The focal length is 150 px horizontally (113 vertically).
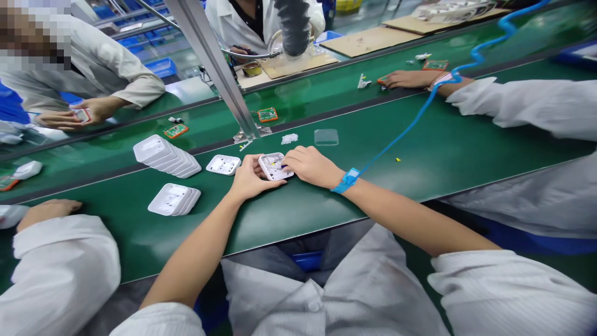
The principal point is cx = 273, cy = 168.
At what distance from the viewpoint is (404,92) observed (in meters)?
0.490

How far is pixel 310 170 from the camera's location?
0.903 ft

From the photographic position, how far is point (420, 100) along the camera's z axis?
1.426 feet

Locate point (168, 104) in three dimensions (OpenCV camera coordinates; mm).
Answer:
(-516, -414, 720)

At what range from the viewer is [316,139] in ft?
1.339

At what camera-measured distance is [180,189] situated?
332mm

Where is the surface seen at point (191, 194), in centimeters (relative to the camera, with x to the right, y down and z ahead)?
(-18.6, 7.7, 33.3)

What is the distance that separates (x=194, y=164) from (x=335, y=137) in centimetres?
39.1

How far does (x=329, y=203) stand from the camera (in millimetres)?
309

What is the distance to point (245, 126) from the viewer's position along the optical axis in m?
0.386

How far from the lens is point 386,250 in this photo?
343 millimetres

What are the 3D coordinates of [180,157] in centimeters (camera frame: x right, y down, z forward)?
(-21.7, -3.4, 34.2)

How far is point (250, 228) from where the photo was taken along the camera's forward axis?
0.308 m

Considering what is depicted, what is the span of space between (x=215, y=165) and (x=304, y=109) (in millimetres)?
596
